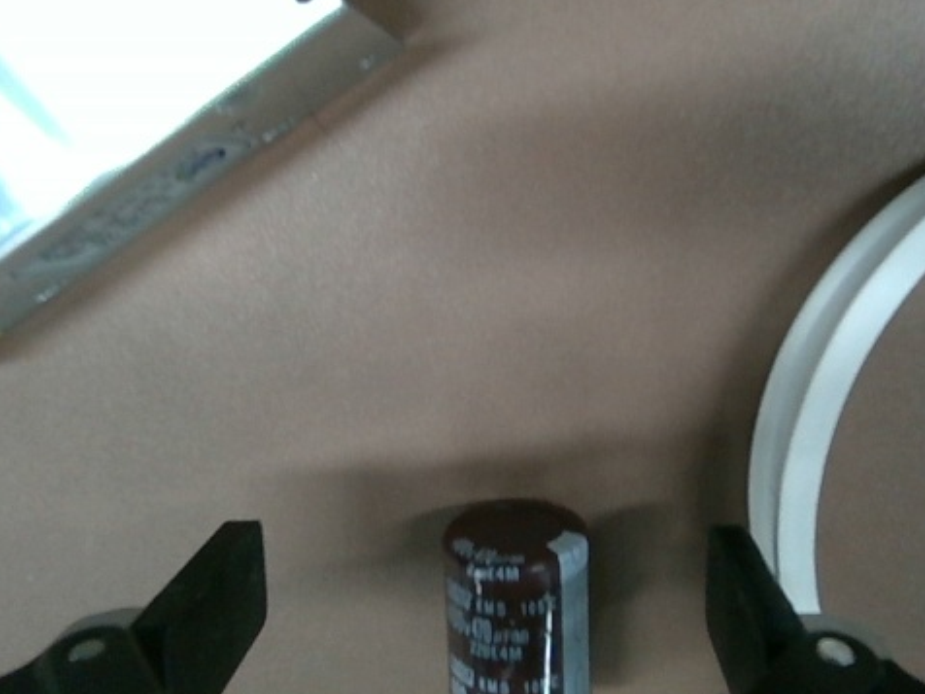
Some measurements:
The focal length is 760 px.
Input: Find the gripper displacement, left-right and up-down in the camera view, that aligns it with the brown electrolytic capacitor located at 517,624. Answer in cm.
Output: 0.8 to the right and 0.1 down
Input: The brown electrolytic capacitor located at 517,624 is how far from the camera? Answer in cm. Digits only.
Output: 14.3
